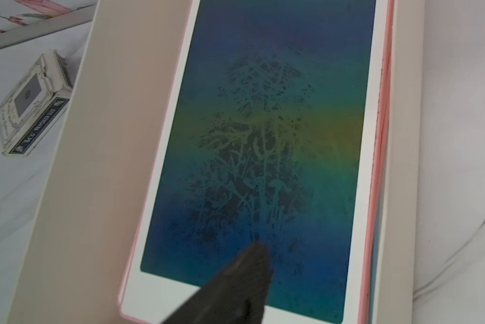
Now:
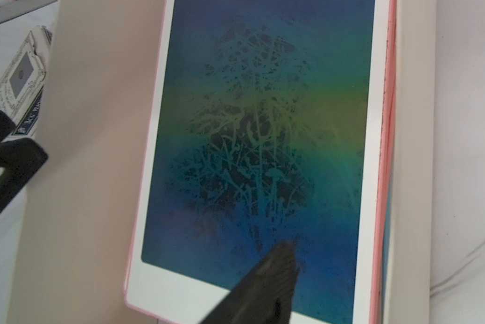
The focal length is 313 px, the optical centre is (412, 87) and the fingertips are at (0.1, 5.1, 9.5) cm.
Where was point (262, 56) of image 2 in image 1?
[271, 80]
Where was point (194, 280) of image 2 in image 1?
[191, 286]
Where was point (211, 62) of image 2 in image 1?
[224, 85]
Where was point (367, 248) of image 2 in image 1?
[358, 250]
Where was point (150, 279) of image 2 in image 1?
[147, 288]
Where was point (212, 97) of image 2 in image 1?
[222, 116]
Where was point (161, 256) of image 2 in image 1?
[160, 265]
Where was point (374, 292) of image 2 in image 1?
[363, 289]
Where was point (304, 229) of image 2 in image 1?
[302, 233]
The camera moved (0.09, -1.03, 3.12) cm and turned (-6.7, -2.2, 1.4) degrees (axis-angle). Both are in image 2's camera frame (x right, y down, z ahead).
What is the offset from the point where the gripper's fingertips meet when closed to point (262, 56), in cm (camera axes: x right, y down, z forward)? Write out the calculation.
Same point in image 1: (271, 80)
Lens distortion: small
Corrected for the turn = (271, 80) rotated by (6.7, 2.2, -1.4) degrees = (283, 47)
Parallax in x = 283 − 262 = 21 px
Pixels from centre = 283 − 412 = -129 px
Depth = (focal length × move right − pixels from centre × move ahead) ÷ parallax = (313 × 0.09 − (-129) × 3.12) ÷ 21 = (28.17 − (-402.48)) ÷ 21 = 430.65 ÷ 21 = 20.5 cm
Right of the camera ≈ -9.8 cm
Down from the camera ≈ -1.8 cm
From the fingertips = (right, down, depth) − fingertips = (-9.8, -1.8, 20.5) − (0.1, 5.1, 9.5) = (-9.9, -6.9, 11.0) cm
Between the fingers? no
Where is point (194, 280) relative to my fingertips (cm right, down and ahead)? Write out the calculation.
Same point in image 1: (191, 286)
Lens distortion: small
Corrected for the turn = (191, 286) rotated by (6.7, 2.2, -1.4) degrees = (226, 239)
Parallax in y = 239 − 280 = -41 px
Pixels from centre = 239 − 87 = 152 px
Depth = (focal length × move down − pixels from centre × move ahead) ÷ parallax = (313 × (-1.03) − 152 × 3.12) ÷ (-41) = (-322.39 − 474.24) ÷ (-41) = -796.63 ÷ (-41) = 19.4 cm
Right of the camera ≈ -13.5 cm
Down from the camera ≈ 11.2 cm
From the fingertips = (right, down, depth) − fingertips = (-13.5, 11.2, 19.4) − (0.1, 5.1, 9.5) = (-13.6, 6.1, 9.9) cm
Between the fingers? no
